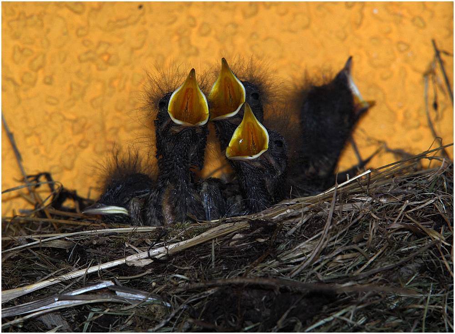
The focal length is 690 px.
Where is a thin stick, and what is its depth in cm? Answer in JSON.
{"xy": [429, 118], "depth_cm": 23.7}
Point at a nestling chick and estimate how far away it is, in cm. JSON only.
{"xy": [179, 153], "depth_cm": 20.0}
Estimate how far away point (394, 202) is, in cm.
18.2
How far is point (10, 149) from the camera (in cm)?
23.2
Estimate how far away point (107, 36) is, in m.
0.236
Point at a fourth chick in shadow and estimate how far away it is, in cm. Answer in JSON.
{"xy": [326, 129], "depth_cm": 24.5}
